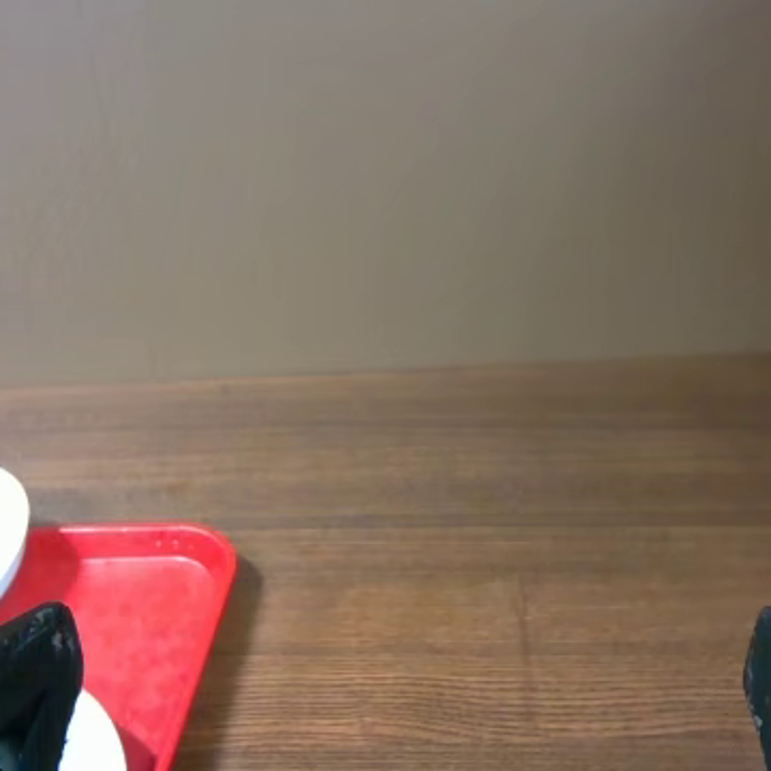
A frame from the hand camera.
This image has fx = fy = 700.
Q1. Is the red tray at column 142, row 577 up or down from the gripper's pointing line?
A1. down

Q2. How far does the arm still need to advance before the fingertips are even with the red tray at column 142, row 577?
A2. 9.2 inches

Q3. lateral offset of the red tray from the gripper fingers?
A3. 6.0 inches to the left

